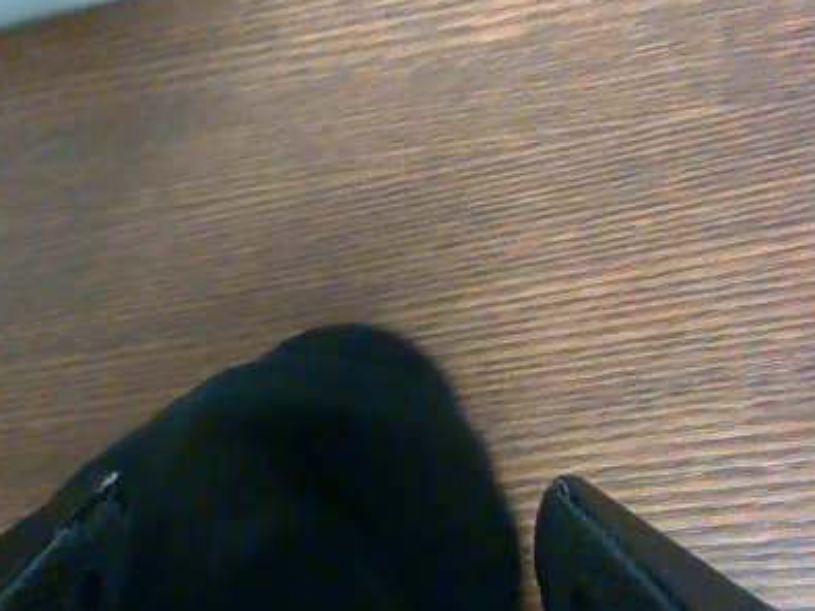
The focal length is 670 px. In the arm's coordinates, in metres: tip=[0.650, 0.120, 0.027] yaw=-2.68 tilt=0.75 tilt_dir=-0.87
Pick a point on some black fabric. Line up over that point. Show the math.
Black fabric: pixel (322, 523)
Where the gripper would land: (364, 499)
Error right in the image: about -0.008 m
Error up in the image: about -0.004 m
Image right, in the arm's axes = (cos(yaw), sin(yaw)) = (cos(-2.68), sin(-2.68)) = (-0.895, -0.445)
Image up, in the arm's axes = (-sin(yaw), cos(yaw)) = (0.445, -0.895)
Move = error right * image right + error up * image up = -0.008 * (-0.895, -0.445) + (-0.004) * (0.445, -0.895) = (0.005, 0.007) m
Target = tip + move = (0.650, 0.120) + (0.005, 0.007) = (0.655, 0.127) m
Distance to move = sqrt(0.005^2 + 0.007^2) = 0.009 m
Lined up already (within 0.02 m)? 0.009 < 0.02, so yes
